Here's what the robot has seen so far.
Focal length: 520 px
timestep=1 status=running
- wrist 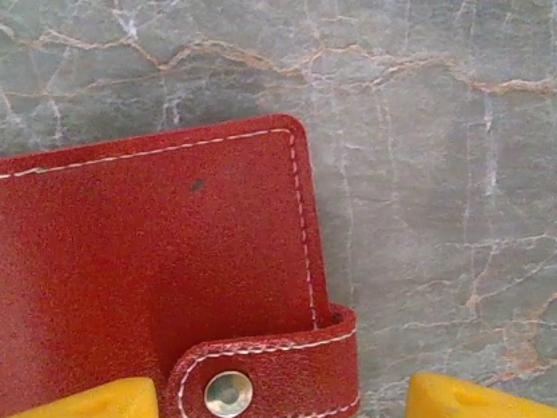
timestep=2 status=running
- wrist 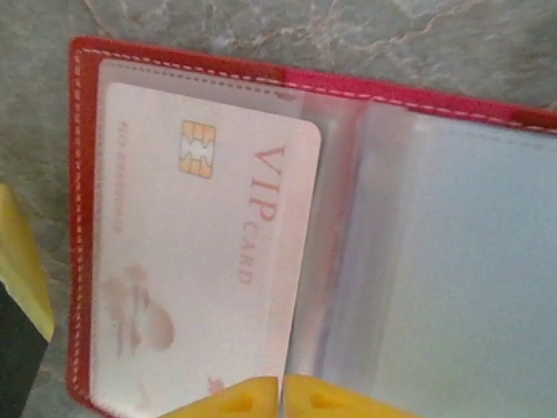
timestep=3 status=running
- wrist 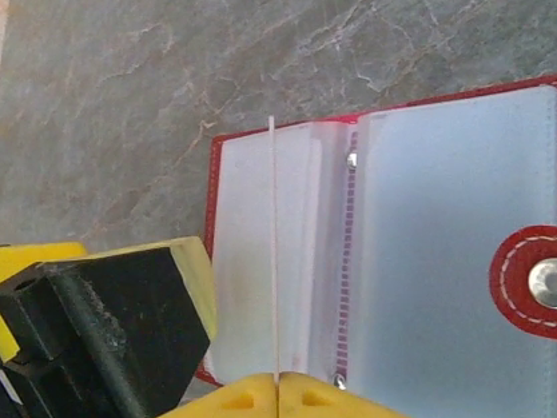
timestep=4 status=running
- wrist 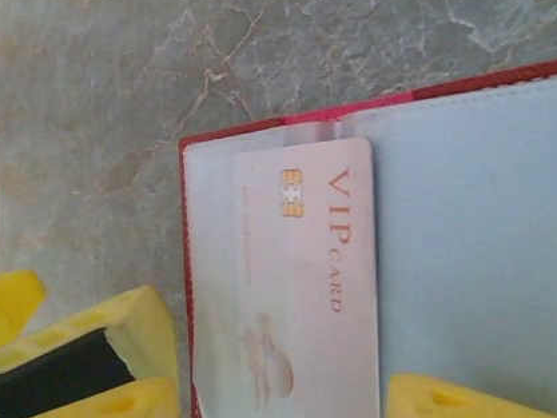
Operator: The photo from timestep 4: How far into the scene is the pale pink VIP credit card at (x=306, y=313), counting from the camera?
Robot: 5.0 inches
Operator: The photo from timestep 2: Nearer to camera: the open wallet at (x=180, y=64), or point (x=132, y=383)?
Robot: the open wallet at (x=180, y=64)
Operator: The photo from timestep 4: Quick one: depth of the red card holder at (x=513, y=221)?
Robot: 3.3 inches
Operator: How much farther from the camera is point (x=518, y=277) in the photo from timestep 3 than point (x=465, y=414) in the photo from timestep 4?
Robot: 1.2 inches
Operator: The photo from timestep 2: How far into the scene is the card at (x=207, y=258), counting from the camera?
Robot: 4.9 inches
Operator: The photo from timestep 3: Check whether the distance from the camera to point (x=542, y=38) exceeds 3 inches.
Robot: yes
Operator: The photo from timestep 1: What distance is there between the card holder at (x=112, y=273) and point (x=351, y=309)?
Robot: 2.3 inches
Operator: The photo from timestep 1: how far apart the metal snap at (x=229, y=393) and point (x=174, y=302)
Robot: 0.8 inches
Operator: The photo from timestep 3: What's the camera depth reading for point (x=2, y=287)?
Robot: 5.6 inches
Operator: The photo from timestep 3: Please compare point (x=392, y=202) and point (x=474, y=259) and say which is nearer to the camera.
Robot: point (x=474, y=259)
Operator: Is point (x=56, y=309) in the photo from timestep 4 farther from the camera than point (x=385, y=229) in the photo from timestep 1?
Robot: yes
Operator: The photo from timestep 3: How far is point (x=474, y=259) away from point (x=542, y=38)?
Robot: 2.4 inches
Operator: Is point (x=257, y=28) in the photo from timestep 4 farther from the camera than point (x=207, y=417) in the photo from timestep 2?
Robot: yes
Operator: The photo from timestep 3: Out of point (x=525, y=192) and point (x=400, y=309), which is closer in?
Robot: point (x=525, y=192)
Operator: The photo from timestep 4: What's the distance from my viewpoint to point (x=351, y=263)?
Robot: 4.5 inches
